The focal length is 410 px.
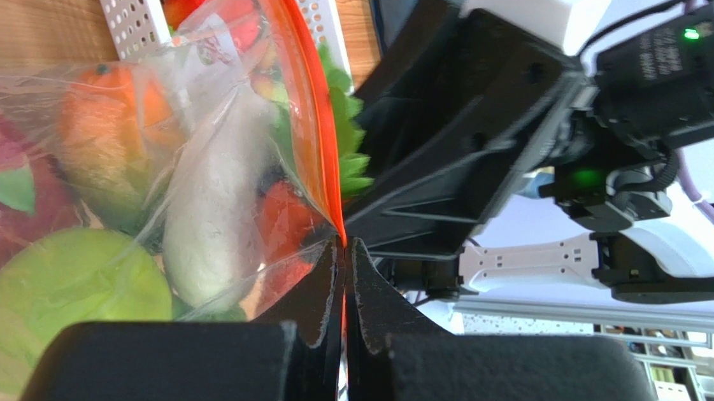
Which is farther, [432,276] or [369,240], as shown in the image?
[432,276]

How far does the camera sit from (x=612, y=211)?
0.269 m

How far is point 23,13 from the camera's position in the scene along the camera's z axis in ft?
0.865

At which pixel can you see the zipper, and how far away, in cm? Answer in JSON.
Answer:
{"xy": [302, 84], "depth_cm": 13.7}

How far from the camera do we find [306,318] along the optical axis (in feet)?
0.258

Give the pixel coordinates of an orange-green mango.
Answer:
[106,142]

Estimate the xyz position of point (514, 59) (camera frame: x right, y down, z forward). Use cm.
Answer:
(6.1, -5.5, 16.0)

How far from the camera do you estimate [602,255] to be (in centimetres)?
49.2

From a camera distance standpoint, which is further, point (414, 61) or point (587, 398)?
point (414, 61)

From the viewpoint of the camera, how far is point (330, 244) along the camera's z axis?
134 millimetres

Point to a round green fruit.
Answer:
(68, 289)

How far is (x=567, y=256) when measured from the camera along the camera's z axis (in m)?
0.526

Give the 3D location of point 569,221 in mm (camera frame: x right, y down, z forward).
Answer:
(441, 43, 868)

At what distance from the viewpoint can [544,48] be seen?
161mm

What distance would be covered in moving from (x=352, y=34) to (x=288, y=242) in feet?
1.922

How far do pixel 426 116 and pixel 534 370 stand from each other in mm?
180

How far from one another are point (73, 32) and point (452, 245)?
30.3 centimetres

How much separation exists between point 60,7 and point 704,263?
0.573 meters

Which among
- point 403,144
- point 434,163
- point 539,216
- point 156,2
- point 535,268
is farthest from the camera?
point 539,216

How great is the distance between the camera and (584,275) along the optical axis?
49.9cm
